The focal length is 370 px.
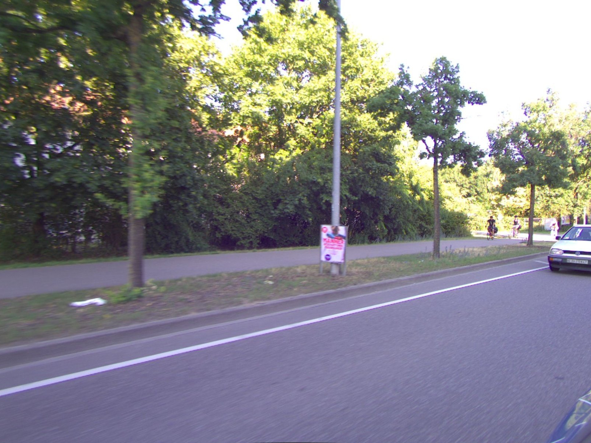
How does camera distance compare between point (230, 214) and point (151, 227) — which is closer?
point (151, 227)

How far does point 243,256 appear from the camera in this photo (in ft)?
37.5

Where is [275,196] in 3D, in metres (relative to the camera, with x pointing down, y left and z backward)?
(-1.06, 0.89, -16.50)

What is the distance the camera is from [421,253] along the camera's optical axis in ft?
45.6

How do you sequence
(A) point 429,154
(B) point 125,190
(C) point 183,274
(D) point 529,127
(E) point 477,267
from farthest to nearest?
(D) point 529,127 > (A) point 429,154 > (E) point 477,267 > (B) point 125,190 > (C) point 183,274

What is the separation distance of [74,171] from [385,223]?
18644 mm

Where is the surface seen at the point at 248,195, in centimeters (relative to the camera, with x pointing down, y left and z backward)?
(-117, 218, -1704)

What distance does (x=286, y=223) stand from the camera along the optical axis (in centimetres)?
2014

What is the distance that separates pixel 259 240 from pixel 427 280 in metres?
13.9

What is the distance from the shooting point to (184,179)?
1112 cm

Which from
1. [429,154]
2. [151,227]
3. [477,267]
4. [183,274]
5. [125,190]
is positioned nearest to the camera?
[183,274]

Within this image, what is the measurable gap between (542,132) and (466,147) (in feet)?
28.3

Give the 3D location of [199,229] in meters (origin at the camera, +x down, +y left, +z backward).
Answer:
(0.39, 5.01, -19.19)

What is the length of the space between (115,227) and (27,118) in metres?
8.00

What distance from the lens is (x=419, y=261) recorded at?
1085cm

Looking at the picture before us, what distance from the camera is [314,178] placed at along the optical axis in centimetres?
1532

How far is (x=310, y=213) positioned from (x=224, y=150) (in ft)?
19.8

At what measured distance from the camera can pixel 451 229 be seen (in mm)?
29837

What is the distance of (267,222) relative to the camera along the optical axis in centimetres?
1724

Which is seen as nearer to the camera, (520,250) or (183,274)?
(183,274)

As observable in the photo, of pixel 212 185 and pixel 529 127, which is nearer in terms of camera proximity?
pixel 212 185

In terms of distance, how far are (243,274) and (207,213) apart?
8.92 meters

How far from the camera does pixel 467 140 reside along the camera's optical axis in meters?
12.9
